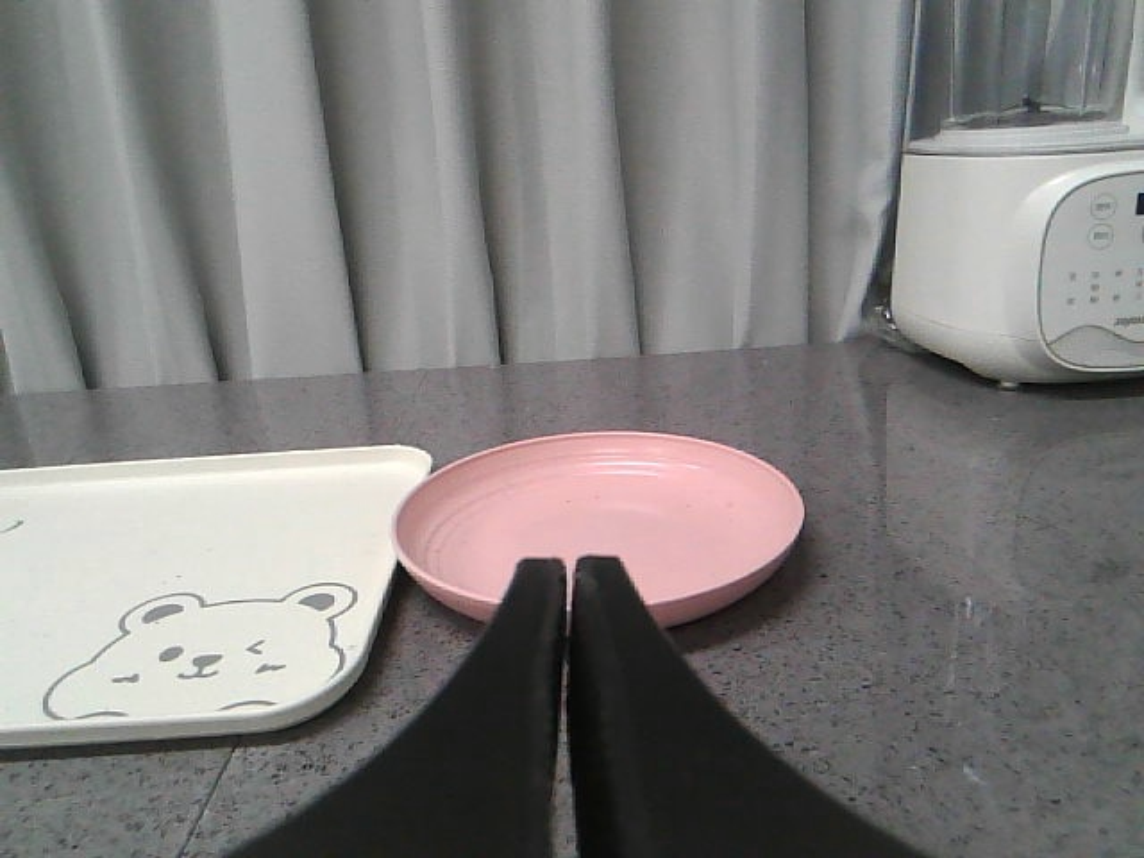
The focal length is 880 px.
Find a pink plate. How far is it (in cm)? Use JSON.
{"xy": [599, 510], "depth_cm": 47.2}
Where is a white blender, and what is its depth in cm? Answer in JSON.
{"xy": [1028, 251], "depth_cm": 58.4}
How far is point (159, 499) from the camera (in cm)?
53.0
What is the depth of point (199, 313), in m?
0.795
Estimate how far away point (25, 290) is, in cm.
78.0
